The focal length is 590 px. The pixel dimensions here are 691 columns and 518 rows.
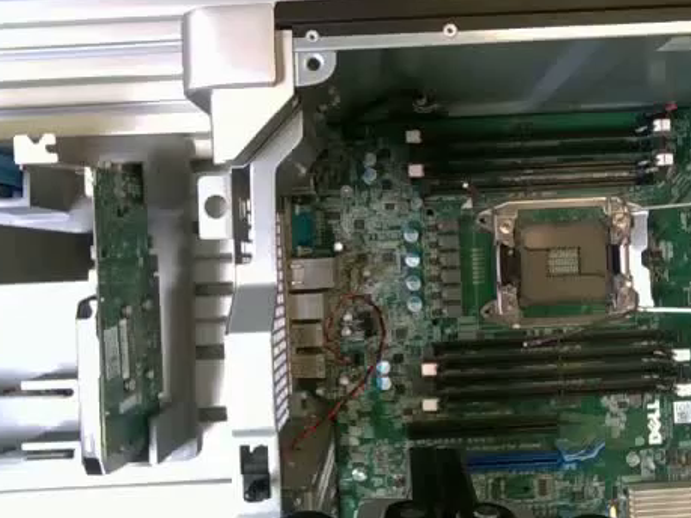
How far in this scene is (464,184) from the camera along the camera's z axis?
1.172 ft

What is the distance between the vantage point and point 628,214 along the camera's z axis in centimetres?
34.8

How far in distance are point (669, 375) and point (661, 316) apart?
0.116 feet

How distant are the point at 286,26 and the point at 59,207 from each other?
0.757 feet

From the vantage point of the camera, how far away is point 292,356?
34.2 centimetres

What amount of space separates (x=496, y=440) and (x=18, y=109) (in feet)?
1.226

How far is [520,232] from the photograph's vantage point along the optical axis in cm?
35.5

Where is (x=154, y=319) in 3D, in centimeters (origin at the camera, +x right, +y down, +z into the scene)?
(-11.4, 3.6, 36.6)

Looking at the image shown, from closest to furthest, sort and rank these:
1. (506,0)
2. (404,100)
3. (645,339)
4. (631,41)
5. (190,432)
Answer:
(506,0)
(631,41)
(404,100)
(645,339)
(190,432)

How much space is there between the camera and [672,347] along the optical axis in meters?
0.345

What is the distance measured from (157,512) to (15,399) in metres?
0.114

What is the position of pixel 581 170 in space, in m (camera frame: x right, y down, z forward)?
(0.145, -0.054, 0.353)

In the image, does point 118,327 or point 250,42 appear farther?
point 118,327

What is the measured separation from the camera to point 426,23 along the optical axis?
0.693ft

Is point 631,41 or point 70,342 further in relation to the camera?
point 70,342

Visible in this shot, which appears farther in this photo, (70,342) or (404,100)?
(70,342)

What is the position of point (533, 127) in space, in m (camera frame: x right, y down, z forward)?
(0.116, -0.081, 0.355)

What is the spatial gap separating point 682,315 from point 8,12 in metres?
0.479

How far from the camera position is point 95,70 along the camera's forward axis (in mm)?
398

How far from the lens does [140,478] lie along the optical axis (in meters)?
0.391

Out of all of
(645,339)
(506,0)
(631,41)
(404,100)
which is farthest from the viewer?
(645,339)

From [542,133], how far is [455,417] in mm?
182

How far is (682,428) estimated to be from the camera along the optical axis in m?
0.348
